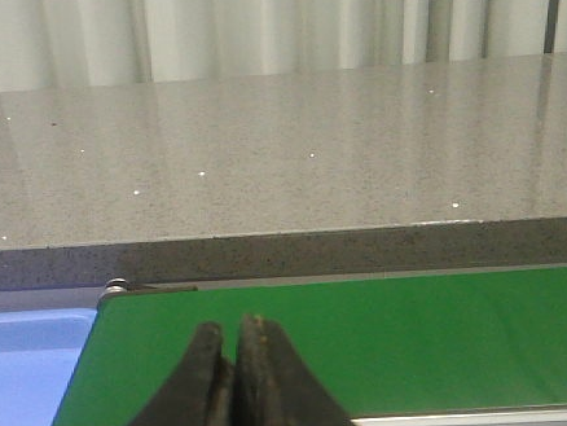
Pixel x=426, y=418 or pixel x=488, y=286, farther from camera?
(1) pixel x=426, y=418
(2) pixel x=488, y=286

2

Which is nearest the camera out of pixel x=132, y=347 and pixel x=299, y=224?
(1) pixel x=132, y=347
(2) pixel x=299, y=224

1

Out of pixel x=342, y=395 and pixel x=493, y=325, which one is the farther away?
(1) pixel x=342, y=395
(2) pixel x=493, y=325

2

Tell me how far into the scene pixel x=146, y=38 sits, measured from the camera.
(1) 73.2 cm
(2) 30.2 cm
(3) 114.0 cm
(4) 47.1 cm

3

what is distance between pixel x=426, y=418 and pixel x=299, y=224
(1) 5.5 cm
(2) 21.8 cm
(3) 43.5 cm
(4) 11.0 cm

2

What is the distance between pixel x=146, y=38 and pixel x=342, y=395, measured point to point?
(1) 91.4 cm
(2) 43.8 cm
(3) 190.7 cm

1

